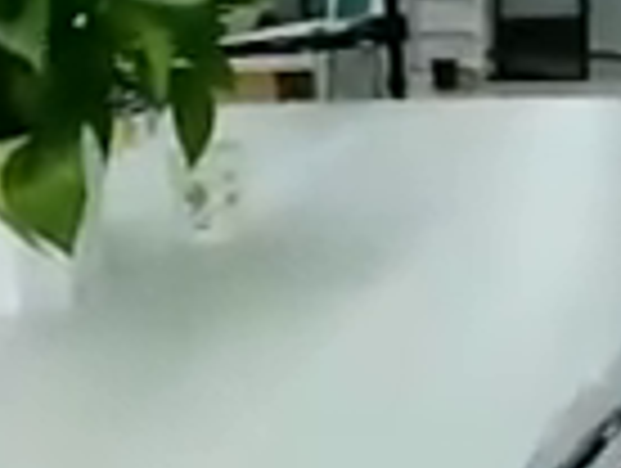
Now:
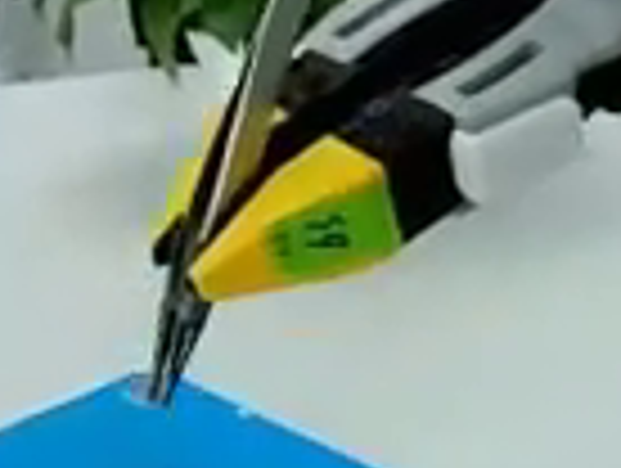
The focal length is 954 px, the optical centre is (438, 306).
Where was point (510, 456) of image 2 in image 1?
out of view
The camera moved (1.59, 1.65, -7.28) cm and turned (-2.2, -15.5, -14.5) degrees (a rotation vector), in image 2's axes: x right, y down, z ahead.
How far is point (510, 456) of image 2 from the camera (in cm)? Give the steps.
In image 1: out of view, so can't triangulate
Depth ≈ 42.9 cm
